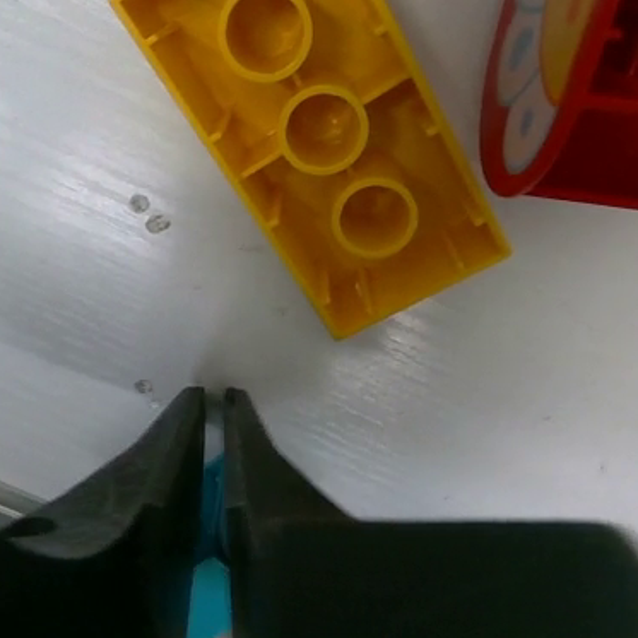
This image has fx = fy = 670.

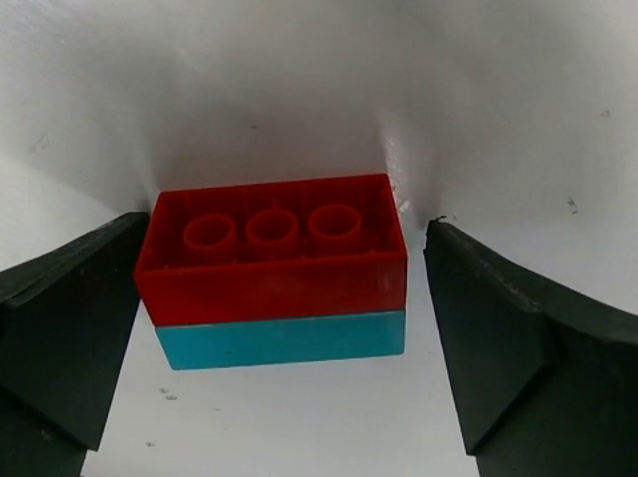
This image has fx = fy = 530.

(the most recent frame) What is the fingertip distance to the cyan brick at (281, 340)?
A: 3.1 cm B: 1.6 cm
A
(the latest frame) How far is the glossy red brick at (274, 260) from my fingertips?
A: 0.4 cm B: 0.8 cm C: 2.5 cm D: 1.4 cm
C
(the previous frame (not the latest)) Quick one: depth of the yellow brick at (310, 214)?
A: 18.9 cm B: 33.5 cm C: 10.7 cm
C
